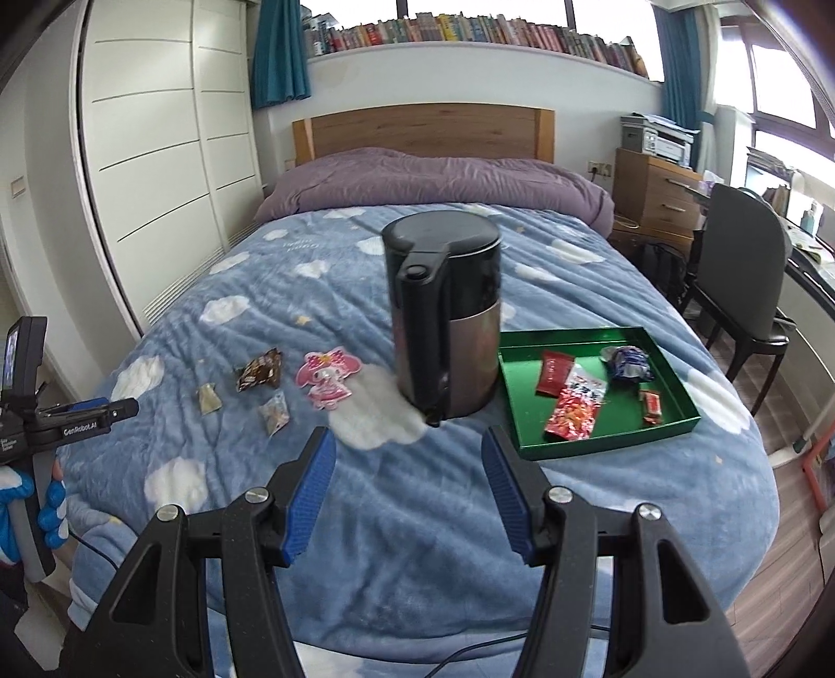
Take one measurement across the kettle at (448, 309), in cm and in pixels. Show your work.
True size ≈ 25.7 cm
Edges: (438, 210), (459, 416)
Apparent size = √((459 − 438)² + (416 − 210)²) = 207 px
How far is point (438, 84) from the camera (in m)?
1.367
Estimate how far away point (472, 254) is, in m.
0.286
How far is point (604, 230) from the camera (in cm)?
117.6
